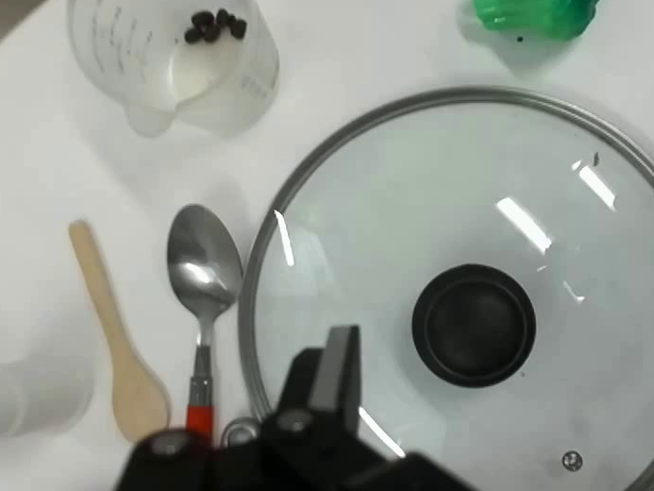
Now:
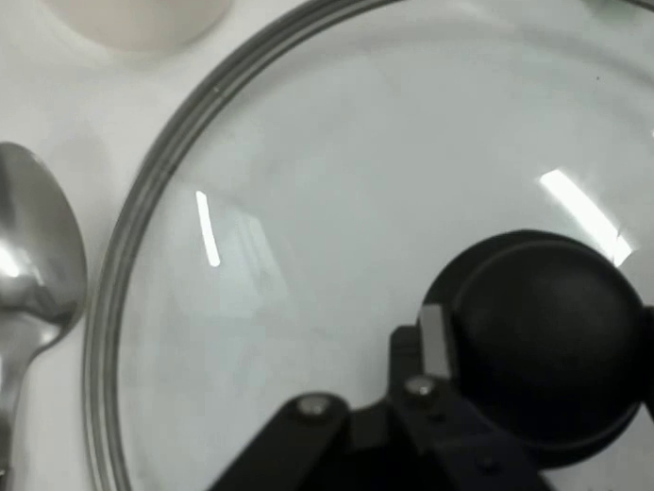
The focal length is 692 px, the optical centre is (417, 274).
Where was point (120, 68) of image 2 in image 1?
[216, 142]
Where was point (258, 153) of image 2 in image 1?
[307, 197]
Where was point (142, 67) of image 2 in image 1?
[230, 140]
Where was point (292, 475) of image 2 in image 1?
on the gripper
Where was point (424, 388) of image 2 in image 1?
on the gripper
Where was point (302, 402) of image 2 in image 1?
on the gripper
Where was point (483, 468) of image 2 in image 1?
on the gripper
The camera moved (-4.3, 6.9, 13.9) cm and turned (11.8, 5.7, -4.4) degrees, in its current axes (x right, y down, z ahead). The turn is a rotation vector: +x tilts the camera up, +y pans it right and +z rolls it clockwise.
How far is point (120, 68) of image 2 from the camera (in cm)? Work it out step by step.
Match in image 1: (216, 142)
Lens distortion: small
With the camera's turn undone = (216, 142) rotated by (-11.8, -5.7, 4.4) degrees = (149, 266)
Disparity in y = 266 − 68 = 198 px
Pixels from centre = 266 − 274 = -8 px
Depth = (focal length × move down − pixels from centre × move ahead) ÷ disparity = (692 × 6.9 − (-8) × 13.9) ÷ 198 = (4774.8 − (-111.2)) ÷ 198 = 4886 ÷ 198 = 24.7 cm
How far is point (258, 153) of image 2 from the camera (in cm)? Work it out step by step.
Match in image 1: (307, 197)
Lens distortion: small
With the camera's turn undone = (307, 197) rotated by (-11.8, -5.7, 4.4) degrees = (236, 329)
Disparity in y = 329 − 153 = 176 px
Pixels from centre = 329 − 274 = 55 px
Depth = (focal length × move down − pixels from centre × move ahead) ÷ disparity = (692 × 6.9 − 55 × 13.9) ÷ 176 = (4774.8 − 764.5) ÷ 176 = 4010.3 ÷ 176 = 22.8 cm
